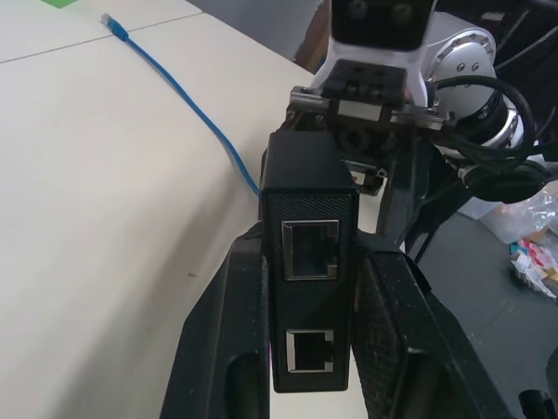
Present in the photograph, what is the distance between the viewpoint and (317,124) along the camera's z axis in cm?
16.5

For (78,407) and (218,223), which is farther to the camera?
(218,223)

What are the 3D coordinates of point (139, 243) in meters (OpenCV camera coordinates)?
(-0.102, 0.025, 0.268)

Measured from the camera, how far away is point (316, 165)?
92mm

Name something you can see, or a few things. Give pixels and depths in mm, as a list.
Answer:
- box (309, 214): 79 mm

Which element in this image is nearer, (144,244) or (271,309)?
(271,309)

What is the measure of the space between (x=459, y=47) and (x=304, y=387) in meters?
0.230

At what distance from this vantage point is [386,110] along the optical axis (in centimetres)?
15.5

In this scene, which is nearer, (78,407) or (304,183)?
(304,183)

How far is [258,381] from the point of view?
6.1 centimetres

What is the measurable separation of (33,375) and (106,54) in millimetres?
369

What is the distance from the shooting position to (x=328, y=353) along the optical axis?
0.088 m

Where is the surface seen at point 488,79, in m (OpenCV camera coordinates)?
(0.133, -0.083, 0.231)

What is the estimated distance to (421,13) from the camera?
14.1 centimetres

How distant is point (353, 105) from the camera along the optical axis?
15.6 cm

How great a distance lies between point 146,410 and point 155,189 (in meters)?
0.176

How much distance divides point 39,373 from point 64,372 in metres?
0.011

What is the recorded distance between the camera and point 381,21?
0.146 meters
